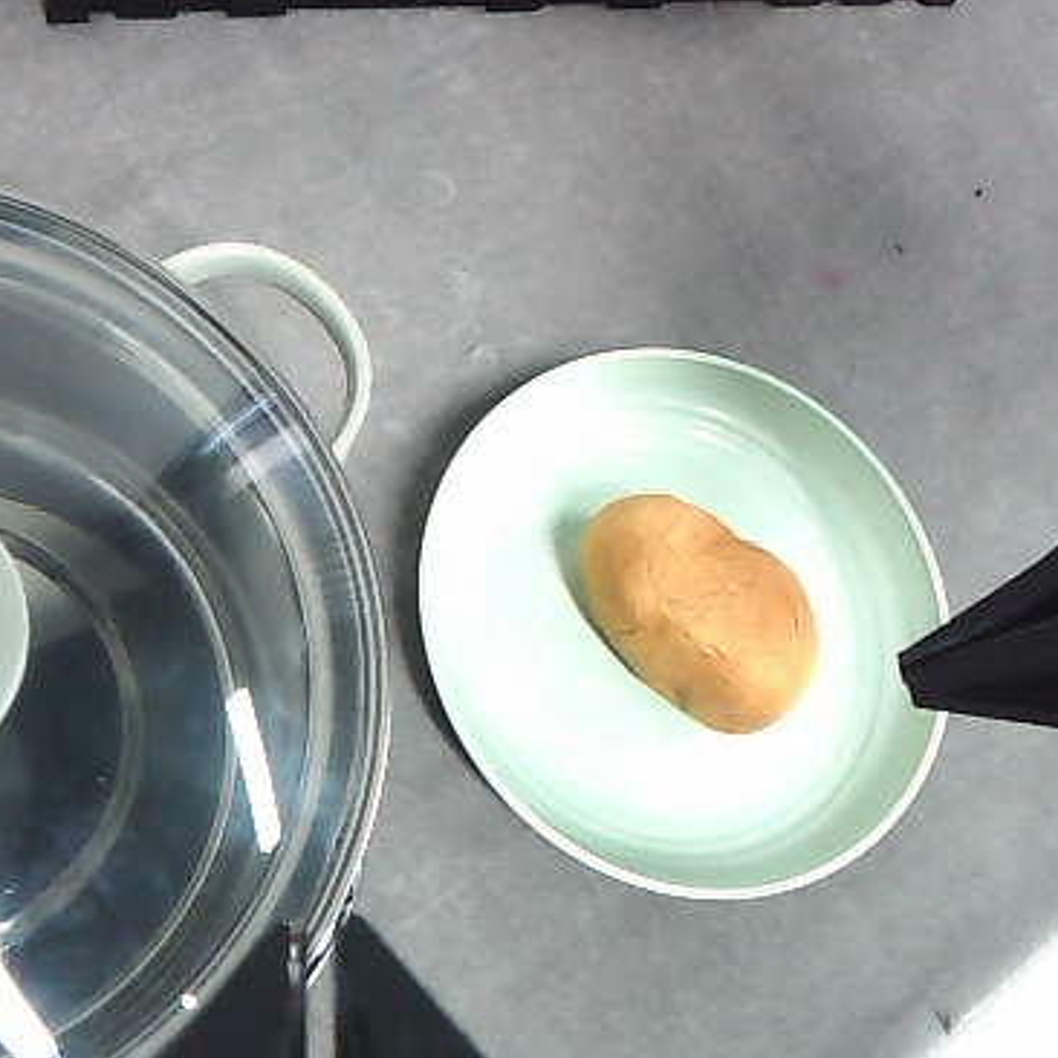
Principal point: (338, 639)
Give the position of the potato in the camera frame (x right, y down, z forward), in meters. (0.123, -0.012, 0.454)
